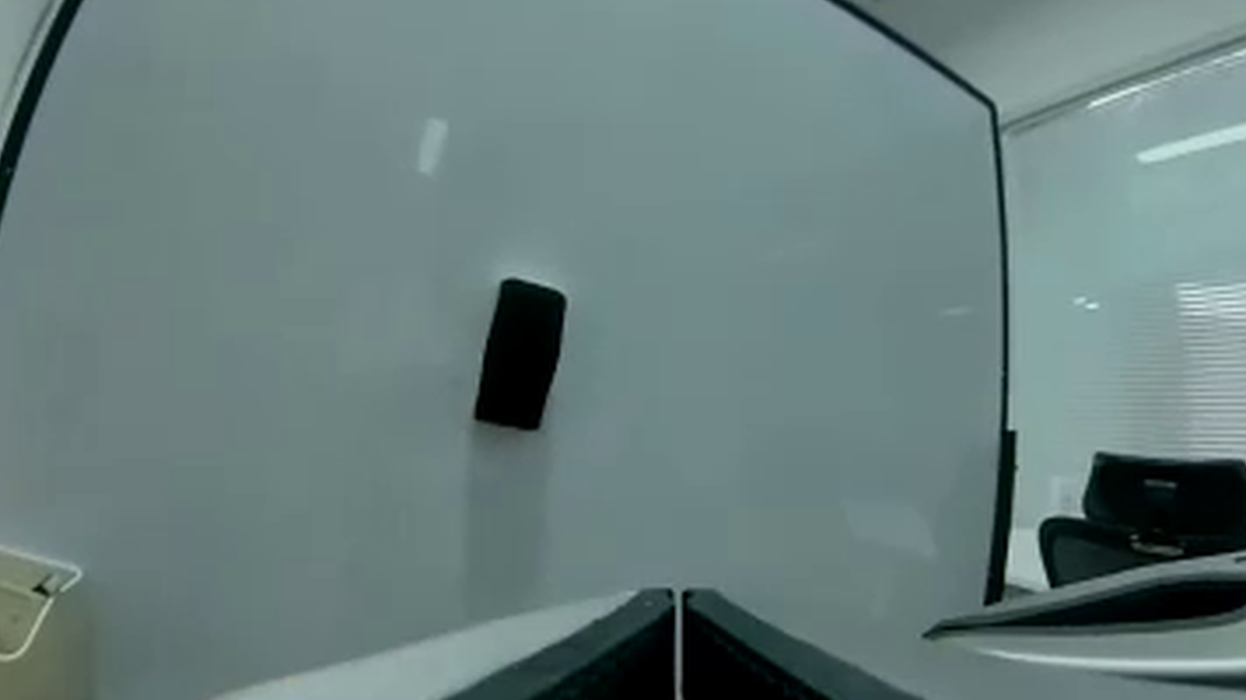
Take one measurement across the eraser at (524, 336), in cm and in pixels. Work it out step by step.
True size ≈ 10.7 cm
Opposite edges: (510, 424), (533, 286)
Size in the image = √((533 - 510)² + (424 - 286)²) = 140 px
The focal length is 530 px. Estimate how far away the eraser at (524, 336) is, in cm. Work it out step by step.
Distance from the camera = focal length · true size / size in the image = 530 · 10.7 / 140 = 40.5 cm
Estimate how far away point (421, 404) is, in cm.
36.3
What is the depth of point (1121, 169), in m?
1.457
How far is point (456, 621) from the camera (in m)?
0.361
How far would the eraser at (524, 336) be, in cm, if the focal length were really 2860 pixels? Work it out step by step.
Distance from the camera = focal length · true size / size in the image = 2860 · 10.7 / 140 = 218.6 cm
